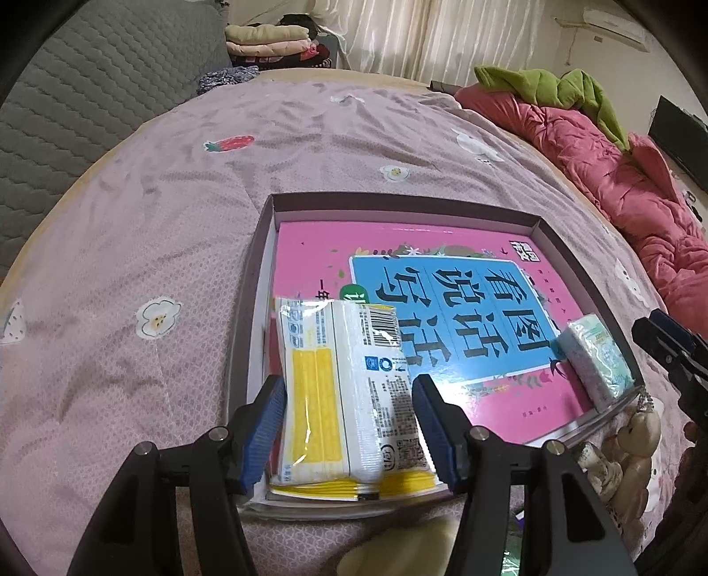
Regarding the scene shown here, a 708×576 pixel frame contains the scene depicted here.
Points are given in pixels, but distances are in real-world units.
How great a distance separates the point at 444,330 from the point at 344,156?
0.840 feet

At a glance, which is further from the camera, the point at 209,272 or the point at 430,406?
the point at 209,272

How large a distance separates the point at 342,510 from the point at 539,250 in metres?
0.313

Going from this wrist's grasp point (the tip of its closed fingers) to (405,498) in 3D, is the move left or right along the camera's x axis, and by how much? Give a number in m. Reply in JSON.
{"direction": "right", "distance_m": 0.024}

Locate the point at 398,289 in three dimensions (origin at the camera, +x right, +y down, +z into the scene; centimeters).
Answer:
(3.4, -1.5, 19.4)

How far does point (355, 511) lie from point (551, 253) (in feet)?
1.008

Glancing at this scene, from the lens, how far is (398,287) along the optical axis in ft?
0.639

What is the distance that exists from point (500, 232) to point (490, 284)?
3.83 inches

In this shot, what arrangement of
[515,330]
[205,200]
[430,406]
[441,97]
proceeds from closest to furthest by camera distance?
[430,406]
[515,330]
[205,200]
[441,97]

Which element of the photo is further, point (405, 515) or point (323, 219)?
point (323, 219)

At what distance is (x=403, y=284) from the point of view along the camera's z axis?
0.197 metres

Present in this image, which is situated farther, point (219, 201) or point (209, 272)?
point (219, 201)

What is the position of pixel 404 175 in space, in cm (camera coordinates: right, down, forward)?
(6.3, -16.2, 29.4)

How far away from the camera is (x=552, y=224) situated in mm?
292

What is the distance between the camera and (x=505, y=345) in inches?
6.74

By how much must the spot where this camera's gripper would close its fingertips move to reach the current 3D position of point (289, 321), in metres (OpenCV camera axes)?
(-0.035, -0.029, 0.020)

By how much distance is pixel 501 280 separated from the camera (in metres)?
0.213

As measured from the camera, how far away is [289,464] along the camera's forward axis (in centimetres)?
10.2

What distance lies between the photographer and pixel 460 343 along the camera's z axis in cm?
16.9

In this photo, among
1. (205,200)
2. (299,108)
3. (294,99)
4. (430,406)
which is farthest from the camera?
(294,99)

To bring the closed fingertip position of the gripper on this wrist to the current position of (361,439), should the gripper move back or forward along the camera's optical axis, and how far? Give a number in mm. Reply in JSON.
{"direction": "back", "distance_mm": 19}

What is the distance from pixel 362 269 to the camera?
0.203 meters

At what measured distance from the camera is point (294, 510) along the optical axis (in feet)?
0.288

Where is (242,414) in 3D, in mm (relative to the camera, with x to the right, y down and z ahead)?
(-39, 38, 88)

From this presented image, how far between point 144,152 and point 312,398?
46.9cm

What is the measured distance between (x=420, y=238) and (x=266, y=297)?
0.145m

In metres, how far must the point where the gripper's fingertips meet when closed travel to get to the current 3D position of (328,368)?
0.013
